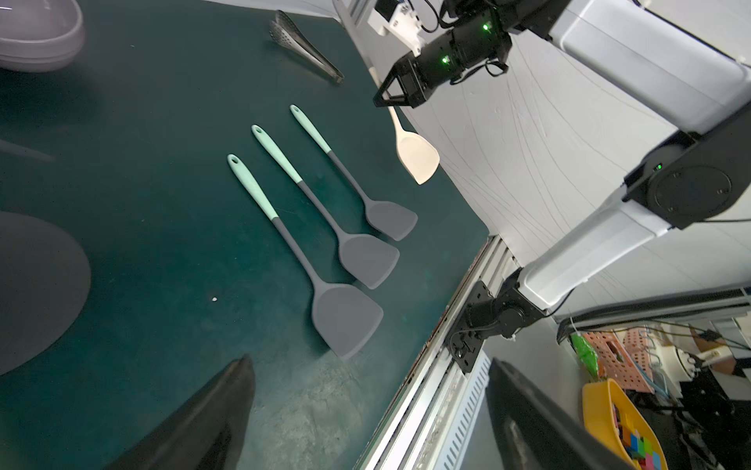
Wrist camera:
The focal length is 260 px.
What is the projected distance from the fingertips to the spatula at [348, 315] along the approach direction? around 217 millimeters
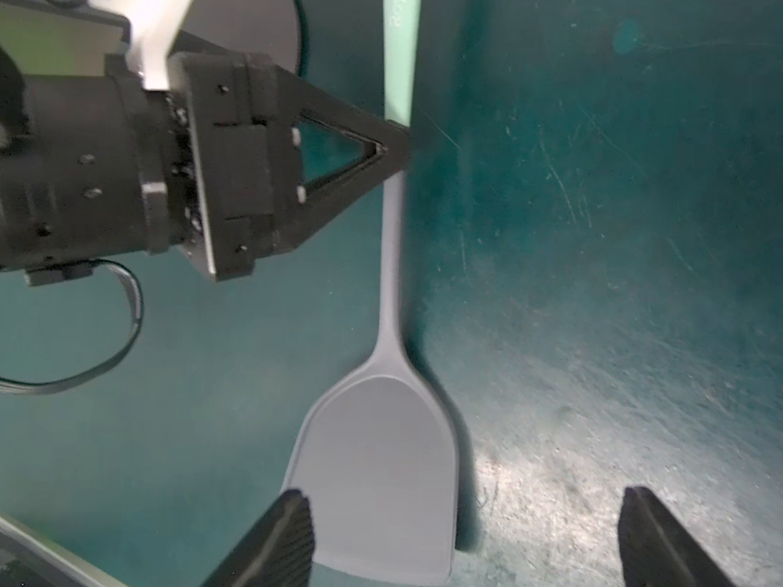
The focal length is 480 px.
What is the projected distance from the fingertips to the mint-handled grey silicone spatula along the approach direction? around 124 millimeters
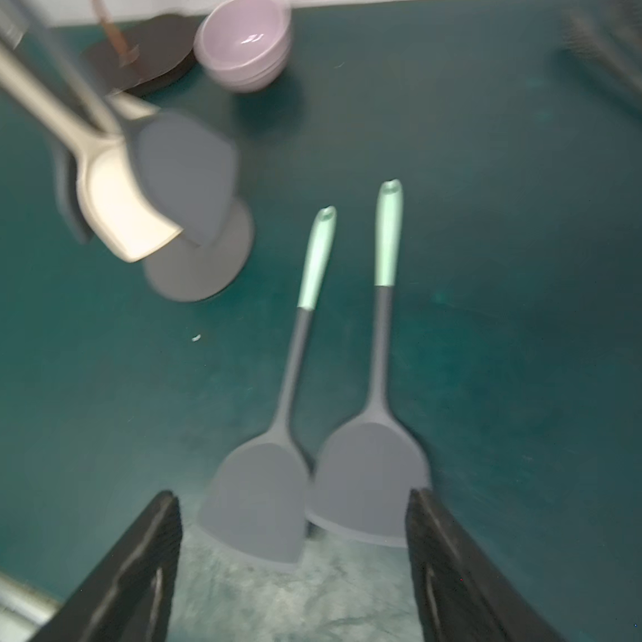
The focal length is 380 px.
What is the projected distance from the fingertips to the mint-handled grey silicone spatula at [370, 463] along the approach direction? around 162 millimeters
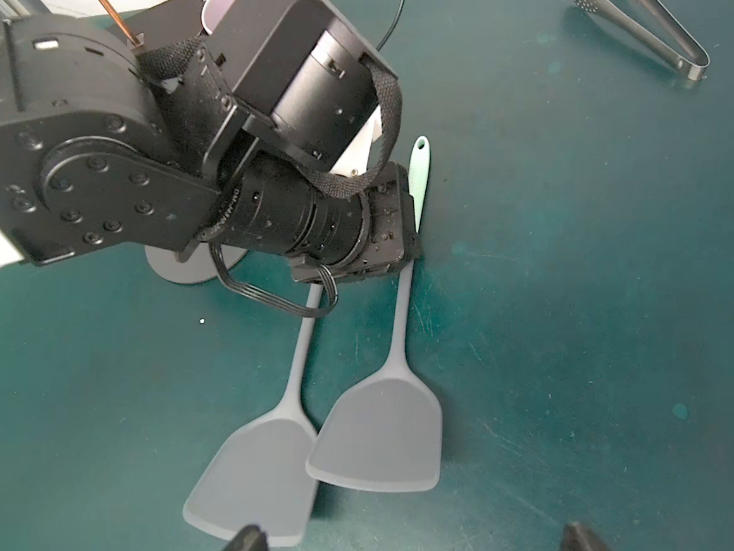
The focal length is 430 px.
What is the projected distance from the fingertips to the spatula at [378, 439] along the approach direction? around 170 millimeters
